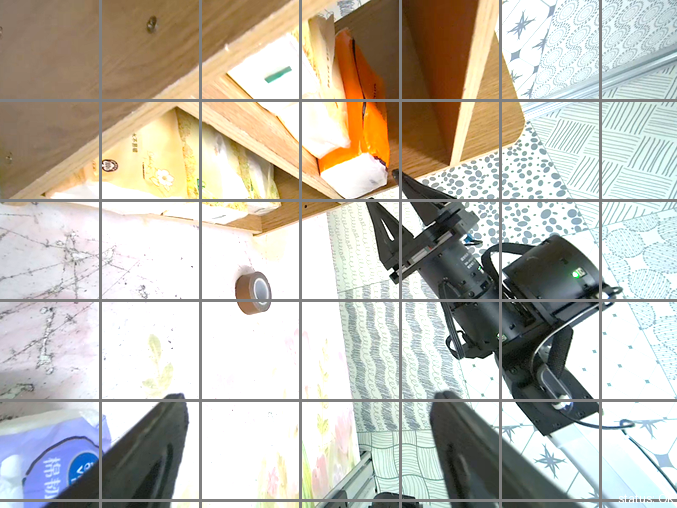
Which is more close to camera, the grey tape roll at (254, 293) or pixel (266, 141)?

pixel (266, 141)

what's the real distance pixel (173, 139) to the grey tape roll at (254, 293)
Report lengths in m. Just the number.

0.212

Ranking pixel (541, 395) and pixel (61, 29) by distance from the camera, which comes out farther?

pixel (541, 395)

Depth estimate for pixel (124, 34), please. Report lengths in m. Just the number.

0.139

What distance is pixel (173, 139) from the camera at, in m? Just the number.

0.259

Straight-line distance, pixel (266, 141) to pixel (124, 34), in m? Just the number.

0.099

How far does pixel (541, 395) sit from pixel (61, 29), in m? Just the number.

0.472

